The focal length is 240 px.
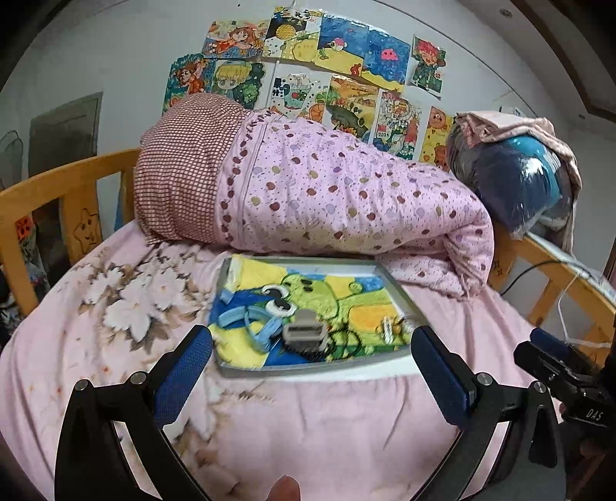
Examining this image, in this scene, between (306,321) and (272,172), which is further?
(272,172)

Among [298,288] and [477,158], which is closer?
[298,288]

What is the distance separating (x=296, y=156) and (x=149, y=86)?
41.61 inches

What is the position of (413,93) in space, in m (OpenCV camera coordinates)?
(0.568, -0.908, 0.960)

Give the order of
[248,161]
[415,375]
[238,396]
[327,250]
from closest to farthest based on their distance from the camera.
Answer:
[238,396] → [415,375] → [248,161] → [327,250]

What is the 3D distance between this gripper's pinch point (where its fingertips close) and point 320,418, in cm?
18.8

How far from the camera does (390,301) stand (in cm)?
47.1

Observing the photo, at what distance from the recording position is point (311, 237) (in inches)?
18.97

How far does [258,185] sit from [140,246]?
306 mm

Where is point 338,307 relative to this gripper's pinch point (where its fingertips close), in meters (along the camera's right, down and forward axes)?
(0.055, 0.054, 0.300)

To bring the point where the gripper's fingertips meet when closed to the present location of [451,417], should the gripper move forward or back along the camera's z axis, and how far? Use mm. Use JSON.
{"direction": "back", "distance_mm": 72}

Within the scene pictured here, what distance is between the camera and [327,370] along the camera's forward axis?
11.71 inches

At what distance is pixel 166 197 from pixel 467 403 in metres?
0.542

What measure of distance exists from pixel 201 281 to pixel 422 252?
0.525m

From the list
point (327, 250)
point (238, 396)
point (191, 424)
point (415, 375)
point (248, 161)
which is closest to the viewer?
point (191, 424)

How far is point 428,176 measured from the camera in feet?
1.726

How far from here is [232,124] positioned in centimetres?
47.2

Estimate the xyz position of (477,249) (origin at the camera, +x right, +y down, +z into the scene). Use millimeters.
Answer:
(413, -26, 473)

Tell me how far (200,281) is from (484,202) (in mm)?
758

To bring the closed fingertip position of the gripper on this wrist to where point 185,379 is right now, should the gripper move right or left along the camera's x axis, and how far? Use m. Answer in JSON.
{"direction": "left", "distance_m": 0.050}

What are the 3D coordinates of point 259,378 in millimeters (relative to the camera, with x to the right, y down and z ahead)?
(-64, 152, 273)

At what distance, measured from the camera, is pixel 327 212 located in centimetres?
44.8

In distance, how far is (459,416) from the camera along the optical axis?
0.178 feet

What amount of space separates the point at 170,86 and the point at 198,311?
1150 mm

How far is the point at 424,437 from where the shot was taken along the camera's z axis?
0.699 feet

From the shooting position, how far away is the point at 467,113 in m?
0.557

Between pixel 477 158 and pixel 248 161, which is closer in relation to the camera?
pixel 248 161
